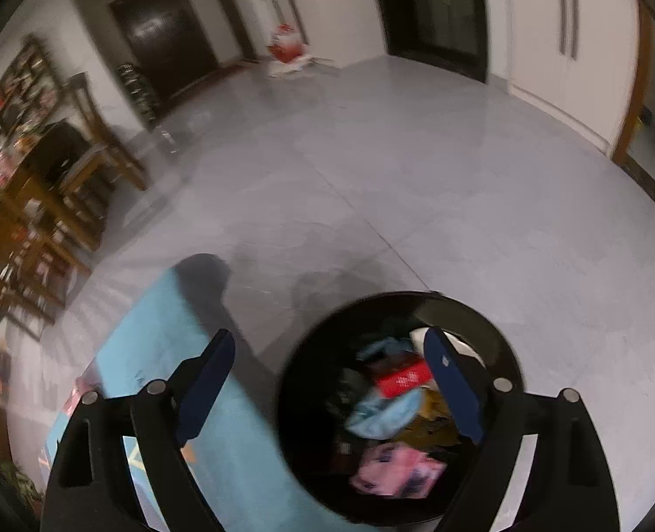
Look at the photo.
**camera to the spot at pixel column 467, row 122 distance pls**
90.4 cm

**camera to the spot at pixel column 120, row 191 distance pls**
151.7 cm

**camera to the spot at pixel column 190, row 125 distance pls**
172.5 cm

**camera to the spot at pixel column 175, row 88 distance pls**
280.6 cm

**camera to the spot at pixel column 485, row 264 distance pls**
59.1 cm

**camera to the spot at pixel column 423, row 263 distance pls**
63.9 cm

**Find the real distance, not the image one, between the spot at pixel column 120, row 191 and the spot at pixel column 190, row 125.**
75.8 cm

